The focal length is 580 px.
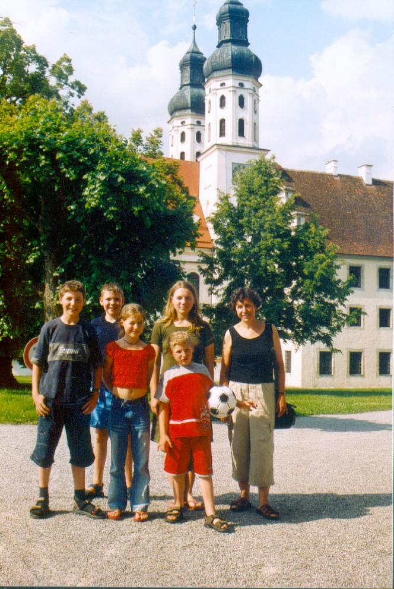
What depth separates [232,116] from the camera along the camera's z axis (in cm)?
734

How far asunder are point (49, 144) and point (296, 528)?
644cm

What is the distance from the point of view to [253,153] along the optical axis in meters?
8.52

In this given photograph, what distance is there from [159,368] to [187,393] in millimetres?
370

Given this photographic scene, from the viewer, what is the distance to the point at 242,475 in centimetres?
465

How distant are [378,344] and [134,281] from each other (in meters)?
4.74

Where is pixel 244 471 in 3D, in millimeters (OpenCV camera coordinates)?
(382, 1408, 4660)

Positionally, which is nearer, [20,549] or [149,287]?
[20,549]

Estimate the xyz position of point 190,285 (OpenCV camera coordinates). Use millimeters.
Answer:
(-47, -67, 4422)

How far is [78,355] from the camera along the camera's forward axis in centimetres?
435

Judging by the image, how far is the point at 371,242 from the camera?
6.93m

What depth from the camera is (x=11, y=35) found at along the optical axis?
5.09 m

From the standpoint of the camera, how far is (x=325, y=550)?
3.70 m

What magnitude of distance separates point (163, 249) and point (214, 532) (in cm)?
747

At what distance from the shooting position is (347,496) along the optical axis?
16.7 ft

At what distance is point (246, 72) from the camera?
4406 mm

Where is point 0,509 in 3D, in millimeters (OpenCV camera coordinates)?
(-1543, 1680, 4574)

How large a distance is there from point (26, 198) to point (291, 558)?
566 cm

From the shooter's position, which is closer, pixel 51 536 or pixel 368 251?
pixel 51 536

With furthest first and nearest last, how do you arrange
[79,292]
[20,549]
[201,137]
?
1. [201,137]
2. [79,292]
3. [20,549]

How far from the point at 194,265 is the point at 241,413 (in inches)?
367

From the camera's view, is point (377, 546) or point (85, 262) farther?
point (85, 262)

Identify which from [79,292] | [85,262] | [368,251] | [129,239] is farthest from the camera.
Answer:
[129,239]
